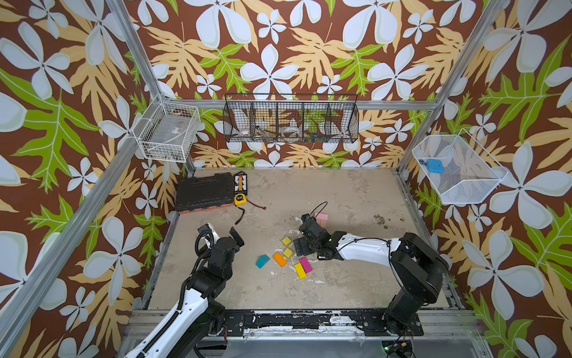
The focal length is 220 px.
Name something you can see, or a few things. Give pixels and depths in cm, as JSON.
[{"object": "yellow long block", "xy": [300, 271], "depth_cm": 86.6}, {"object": "orange wood block", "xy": [277, 256], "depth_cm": 90.2}, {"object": "yellow tape measure", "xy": [240, 199], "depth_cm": 106.6}, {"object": "red black cable", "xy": [264, 207], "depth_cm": 106.6}, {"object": "teal wood block", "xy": [263, 260], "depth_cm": 88.1}, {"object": "black base rail", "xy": [355, 321], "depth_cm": 76.6}]
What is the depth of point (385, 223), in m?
1.01
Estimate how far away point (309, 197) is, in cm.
109.9
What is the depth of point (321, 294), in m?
0.82
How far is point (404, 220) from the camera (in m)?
1.02
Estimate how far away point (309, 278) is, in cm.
86.0
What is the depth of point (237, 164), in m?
1.26
